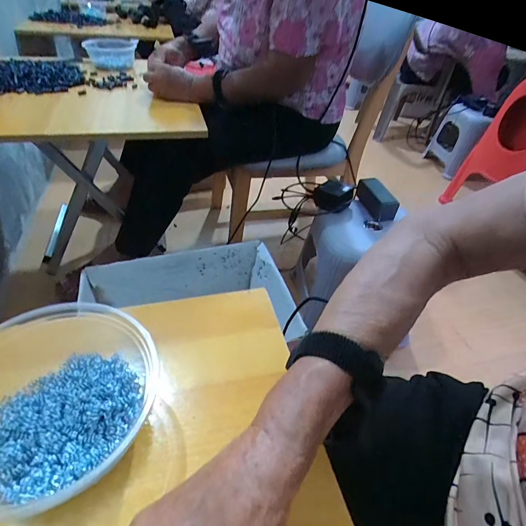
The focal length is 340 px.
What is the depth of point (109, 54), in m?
0.987
